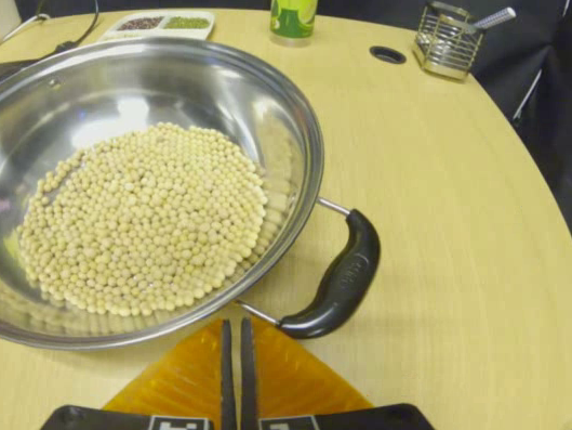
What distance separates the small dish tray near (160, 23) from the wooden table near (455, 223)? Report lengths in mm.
493 mm
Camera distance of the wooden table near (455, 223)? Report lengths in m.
0.269 m
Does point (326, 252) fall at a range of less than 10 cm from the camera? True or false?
false
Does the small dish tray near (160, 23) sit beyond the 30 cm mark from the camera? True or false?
true
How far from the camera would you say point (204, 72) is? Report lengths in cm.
23.9 cm
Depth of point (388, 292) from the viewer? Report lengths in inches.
8.9 in
